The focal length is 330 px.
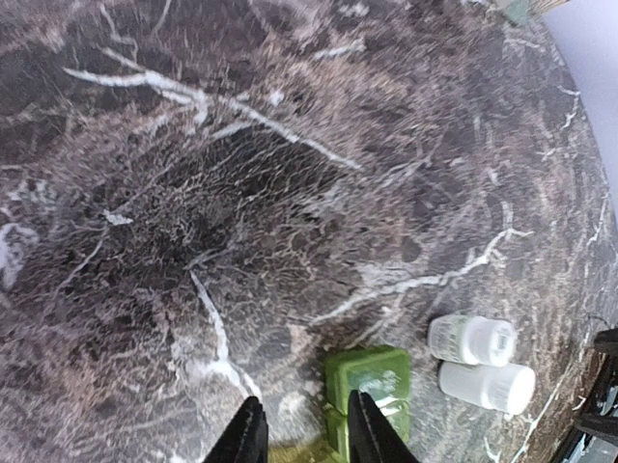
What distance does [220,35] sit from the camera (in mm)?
157

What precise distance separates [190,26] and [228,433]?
0.612 feet

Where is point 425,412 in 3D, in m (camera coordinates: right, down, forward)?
(0.083, 0.120, 0.188)

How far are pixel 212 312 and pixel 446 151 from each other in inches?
7.23

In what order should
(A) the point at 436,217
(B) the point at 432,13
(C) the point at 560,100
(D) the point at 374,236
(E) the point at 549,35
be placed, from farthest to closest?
1. (E) the point at 549,35
2. (C) the point at 560,100
3. (B) the point at 432,13
4. (A) the point at 436,217
5. (D) the point at 374,236

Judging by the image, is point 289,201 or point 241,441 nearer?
point 241,441

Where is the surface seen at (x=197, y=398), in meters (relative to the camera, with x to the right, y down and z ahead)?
(-0.049, 0.078, 0.138)

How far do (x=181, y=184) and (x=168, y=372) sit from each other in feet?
0.285

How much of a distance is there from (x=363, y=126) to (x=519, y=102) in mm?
221

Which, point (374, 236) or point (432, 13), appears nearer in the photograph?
point (374, 236)

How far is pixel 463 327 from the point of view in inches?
6.62

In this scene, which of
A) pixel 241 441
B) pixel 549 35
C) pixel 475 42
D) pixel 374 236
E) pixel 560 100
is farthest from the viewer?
pixel 549 35

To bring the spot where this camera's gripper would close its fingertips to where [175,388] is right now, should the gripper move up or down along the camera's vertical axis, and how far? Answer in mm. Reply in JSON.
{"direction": "down", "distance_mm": 18}

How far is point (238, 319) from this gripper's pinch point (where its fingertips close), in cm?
6.6

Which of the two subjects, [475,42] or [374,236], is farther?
[475,42]

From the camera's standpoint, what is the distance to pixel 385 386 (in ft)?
0.485

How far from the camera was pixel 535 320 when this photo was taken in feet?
0.816

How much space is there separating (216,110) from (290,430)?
6.64 inches

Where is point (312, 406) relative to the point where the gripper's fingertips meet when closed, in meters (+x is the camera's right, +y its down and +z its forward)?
(0.004, 0.038, 0.067)

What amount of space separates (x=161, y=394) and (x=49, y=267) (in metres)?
0.077

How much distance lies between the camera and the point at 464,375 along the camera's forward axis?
175mm

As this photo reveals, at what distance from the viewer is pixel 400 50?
0.208 m

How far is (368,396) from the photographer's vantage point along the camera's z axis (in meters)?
0.086

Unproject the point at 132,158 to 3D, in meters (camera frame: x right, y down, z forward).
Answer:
(-0.077, -0.034, 0.136)

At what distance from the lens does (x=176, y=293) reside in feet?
0.458

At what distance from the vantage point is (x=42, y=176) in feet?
0.388

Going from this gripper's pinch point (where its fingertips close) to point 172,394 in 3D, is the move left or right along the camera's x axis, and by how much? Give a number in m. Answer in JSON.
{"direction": "left", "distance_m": 0.062}
